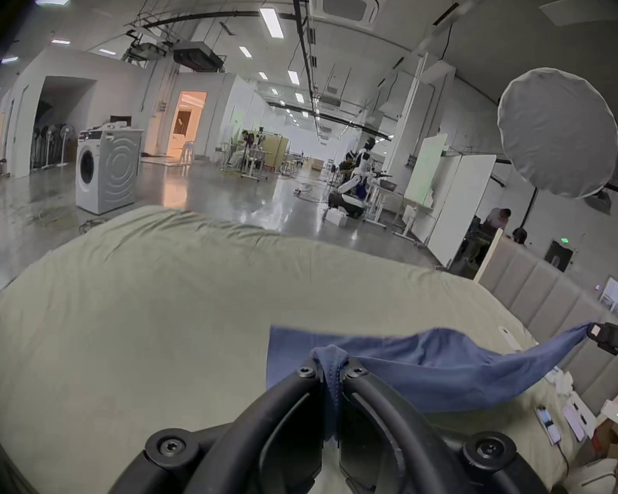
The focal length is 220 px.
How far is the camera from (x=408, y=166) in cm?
532.6

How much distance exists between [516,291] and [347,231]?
241.2cm

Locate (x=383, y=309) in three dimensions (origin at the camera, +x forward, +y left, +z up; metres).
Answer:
(0.610, -0.218, -0.186)

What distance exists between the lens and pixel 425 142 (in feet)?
12.998

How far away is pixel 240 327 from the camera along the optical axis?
417 mm

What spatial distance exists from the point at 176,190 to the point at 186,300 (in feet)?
10.642

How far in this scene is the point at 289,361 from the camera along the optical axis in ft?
1.087

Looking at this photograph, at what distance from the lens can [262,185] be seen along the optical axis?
4.780 m

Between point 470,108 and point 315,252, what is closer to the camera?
point 315,252

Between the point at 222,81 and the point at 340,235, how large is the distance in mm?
6244

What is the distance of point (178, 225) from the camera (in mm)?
774

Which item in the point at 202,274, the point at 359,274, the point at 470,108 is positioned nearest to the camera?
the point at 202,274

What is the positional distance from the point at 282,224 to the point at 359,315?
219.9cm

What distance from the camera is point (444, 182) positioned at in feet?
10.856

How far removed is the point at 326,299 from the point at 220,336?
309 millimetres

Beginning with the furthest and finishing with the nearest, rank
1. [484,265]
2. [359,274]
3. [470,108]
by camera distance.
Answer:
[470,108], [484,265], [359,274]

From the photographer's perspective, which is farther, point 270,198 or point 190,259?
point 270,198

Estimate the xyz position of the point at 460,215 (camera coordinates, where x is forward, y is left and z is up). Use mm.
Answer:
(2619, -2115, 481)

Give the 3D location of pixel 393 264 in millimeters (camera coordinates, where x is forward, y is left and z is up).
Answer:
(987, -396, -82)

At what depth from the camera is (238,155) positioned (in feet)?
18.804

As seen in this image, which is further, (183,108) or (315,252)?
(183,108)

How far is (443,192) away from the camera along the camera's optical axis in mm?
3269

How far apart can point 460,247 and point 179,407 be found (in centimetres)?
314.5
